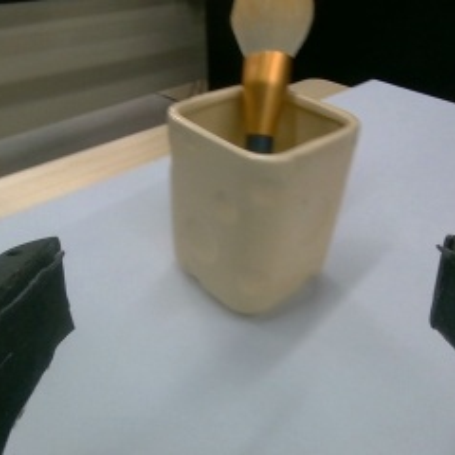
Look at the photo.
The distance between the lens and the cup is 192 millimeters.
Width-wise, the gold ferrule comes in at 23 millimeters.
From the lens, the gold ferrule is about 227 millimeters away.
